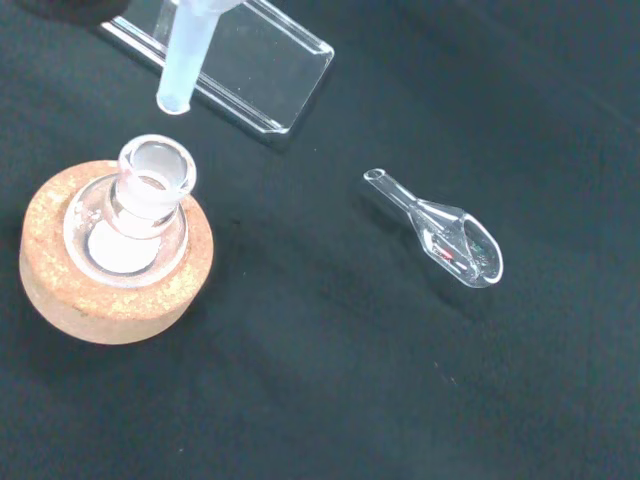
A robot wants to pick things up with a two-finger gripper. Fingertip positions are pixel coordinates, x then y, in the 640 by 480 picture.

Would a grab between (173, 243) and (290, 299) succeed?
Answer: No

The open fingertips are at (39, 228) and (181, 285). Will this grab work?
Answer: No

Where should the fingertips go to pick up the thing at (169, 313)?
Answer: [[80, 159], [210, 221]]

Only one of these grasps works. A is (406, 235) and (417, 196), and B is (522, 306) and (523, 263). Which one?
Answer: A

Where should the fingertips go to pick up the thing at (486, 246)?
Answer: [[380, 228], [418, 180]]

